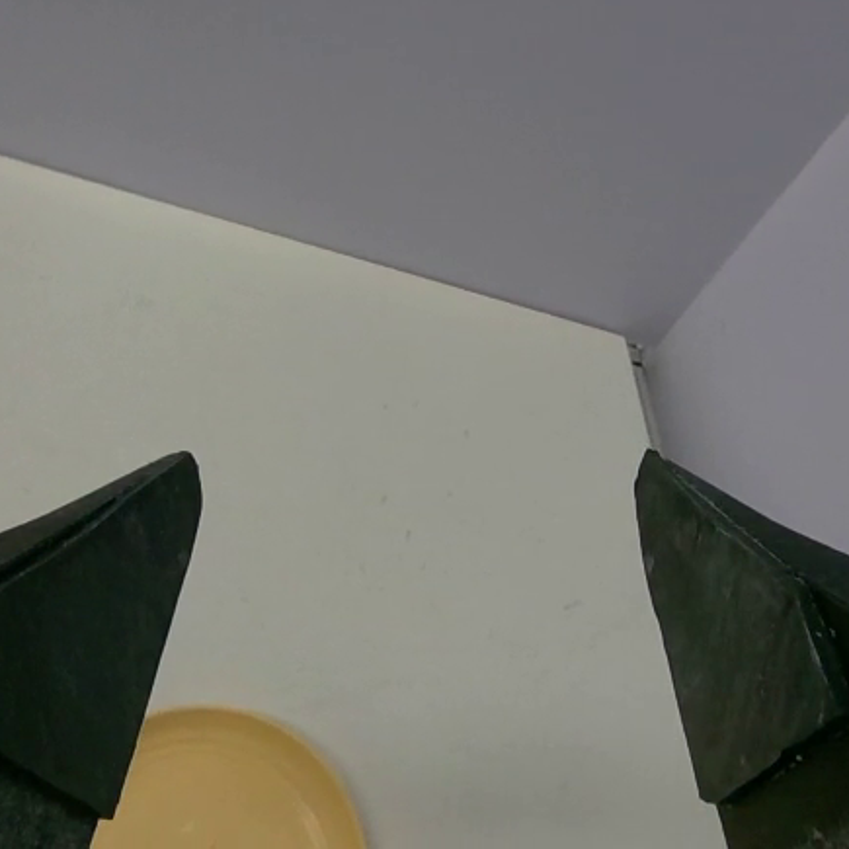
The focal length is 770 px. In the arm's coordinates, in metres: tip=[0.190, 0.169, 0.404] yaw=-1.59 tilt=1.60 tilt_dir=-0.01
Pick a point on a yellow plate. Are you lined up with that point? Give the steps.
Yellow plate: at (219, 779)
Where the gripper would land if it went straight down: below the image
Offset right in the image ≈ 0.013 m
Offset up in the image ≈ 0.038 m
Image right, in the arm's axes = (cos(yaw), sin(yaw)) = (cos(-1.59), sin(-1.59)) = (-0.019, -1.000)
Image up, in the arm's axes = (-sin(yaw), cos(yaw)) = (1.000, -0.019)
Move = offset right × image right + offset up × image up = 0.013 × (-0.019, -1.000) + 0.038 × (1.000, -0.019) = (0.038, -0.014) m
Target = tip + move = (0.190, 0.169) + (0.038, -0.014) = (0.228, 0.155) m
Distance to move = √(0.038² + (-0.014)²) = 0.040 m
Lined up (within 0.02 m)? 0.040 ≥ 0.02, so no
